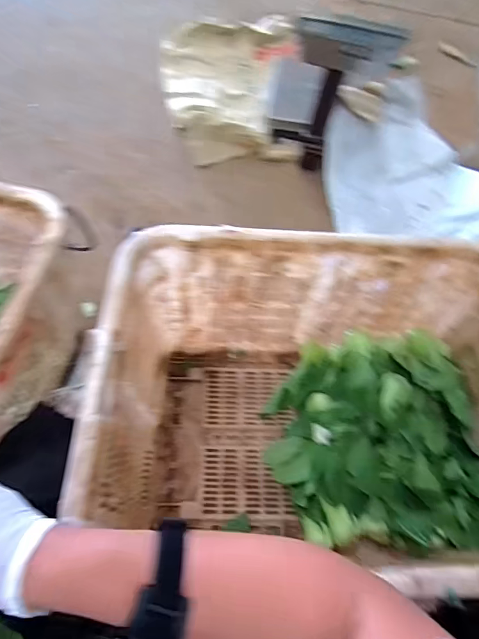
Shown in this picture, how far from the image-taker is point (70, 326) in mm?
744

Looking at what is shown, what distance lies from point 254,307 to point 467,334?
41.9 centimetres

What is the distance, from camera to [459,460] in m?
0.732

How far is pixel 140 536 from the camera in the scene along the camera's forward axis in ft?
0.881

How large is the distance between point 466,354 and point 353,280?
0.960 feet

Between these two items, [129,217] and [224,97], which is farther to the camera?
[224,97]

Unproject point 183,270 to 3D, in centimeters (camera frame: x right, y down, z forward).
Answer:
(-9.1, -7.9, 64.8)

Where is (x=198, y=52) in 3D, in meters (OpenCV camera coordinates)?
(-0.139, -0.911, 1.366)

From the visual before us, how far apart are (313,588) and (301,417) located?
0.550m

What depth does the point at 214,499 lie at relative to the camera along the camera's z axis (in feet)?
2.403

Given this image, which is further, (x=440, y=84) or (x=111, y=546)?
(x=440, y=84)

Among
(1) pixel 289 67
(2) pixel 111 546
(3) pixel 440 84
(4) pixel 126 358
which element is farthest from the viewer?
(3) pixel 440 84

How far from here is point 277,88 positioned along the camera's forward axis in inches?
49.34

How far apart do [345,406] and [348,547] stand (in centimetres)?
23.6

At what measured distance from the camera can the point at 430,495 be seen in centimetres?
68.6

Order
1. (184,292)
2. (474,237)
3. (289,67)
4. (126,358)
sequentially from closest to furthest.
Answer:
(126,358)
(184,292)
(474,237)
(289,67)

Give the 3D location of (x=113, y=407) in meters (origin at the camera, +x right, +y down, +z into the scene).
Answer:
(-0.165, 0.115, 0.522)

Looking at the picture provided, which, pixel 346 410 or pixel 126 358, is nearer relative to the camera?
pixel 126 358

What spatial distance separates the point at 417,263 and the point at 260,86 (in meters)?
0.984

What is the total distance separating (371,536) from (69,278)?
69.5 centimetres

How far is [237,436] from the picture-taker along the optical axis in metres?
0.795

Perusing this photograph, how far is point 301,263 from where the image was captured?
654mm

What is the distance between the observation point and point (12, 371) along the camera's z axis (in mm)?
558
